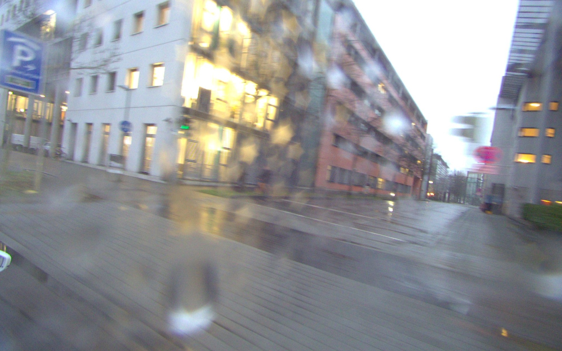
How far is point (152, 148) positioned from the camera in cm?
1709

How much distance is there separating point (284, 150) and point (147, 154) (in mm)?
11177

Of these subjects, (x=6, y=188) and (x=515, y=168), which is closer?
(x=6, y=188)

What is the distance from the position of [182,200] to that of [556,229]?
14487mm

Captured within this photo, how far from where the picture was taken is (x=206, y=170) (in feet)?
59.3

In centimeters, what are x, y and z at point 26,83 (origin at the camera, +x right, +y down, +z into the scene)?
(-726, -273, 819)

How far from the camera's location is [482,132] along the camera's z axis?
6007mm

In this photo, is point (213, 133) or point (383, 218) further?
point (213, 133)

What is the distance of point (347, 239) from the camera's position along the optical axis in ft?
26.3

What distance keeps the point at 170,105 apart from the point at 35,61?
787cm

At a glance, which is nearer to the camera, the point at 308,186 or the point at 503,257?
the point at 503,257

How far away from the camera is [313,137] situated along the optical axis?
29004mm

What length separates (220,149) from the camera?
18867 millimetres

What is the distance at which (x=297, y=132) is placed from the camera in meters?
26.7

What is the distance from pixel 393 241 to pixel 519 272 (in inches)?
117

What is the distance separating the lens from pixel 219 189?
16.3m

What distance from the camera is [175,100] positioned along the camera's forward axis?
1589 centimetres

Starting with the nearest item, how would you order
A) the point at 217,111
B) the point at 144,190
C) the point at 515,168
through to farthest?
the point at 144,190 < the point at 217,111 < the point at 515,168

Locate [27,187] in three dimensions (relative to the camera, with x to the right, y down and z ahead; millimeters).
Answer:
(-7946, 117, 8997)

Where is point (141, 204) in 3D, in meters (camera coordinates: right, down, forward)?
(-4.45, 0.64, 9.15)

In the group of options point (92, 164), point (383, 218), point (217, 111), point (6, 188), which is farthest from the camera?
point (92, 164)

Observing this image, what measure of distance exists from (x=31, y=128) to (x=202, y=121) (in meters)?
28.4

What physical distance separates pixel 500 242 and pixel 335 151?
76.6 ft
